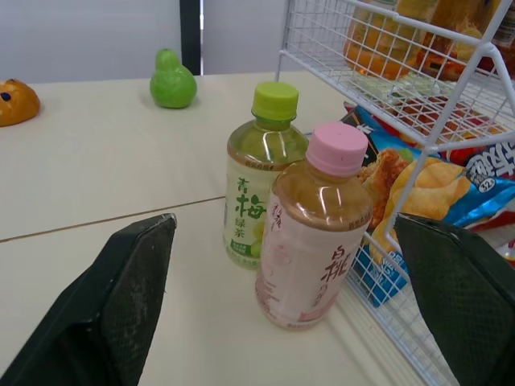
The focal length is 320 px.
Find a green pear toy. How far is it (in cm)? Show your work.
Pixel: (173, 80)
Edge pixels: (173, 51), (173, 108)
Apparent span = 108 - 51 = 57 px
True span ~ 9.0 cm
Distance = focal length * true span / apparent span = 320 * 9.0 / 57 = 50.5 cm
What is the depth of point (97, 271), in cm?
6.5
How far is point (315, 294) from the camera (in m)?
0.209
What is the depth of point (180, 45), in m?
0.716
